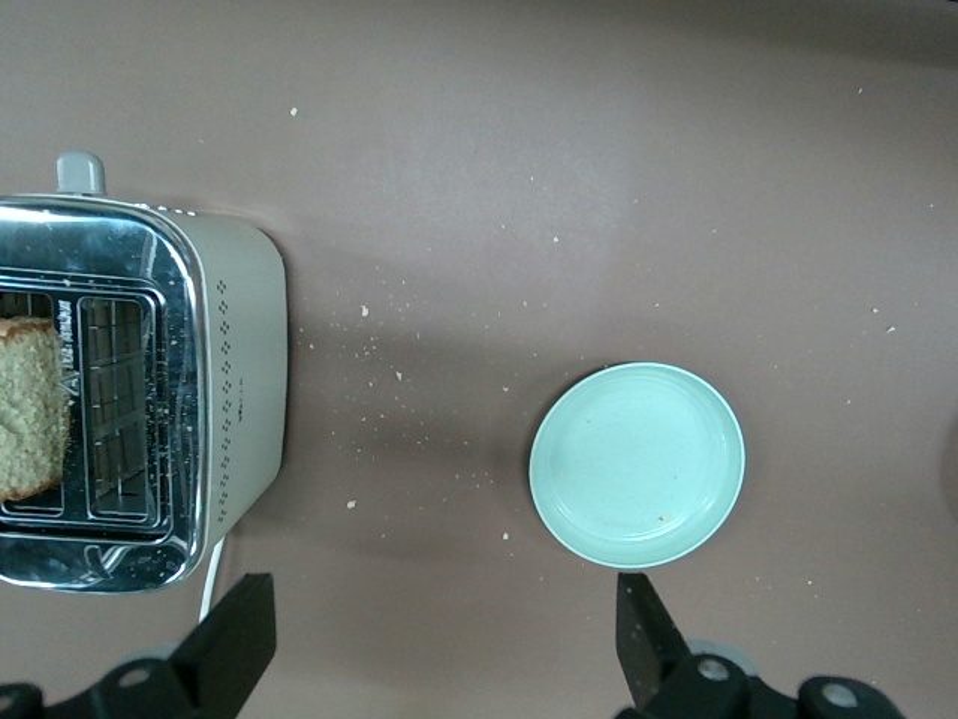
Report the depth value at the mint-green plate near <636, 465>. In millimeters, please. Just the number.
547
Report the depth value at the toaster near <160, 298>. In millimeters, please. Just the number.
334
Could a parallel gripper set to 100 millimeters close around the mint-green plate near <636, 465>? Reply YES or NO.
NO
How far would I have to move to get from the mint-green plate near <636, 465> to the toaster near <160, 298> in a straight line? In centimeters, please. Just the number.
42
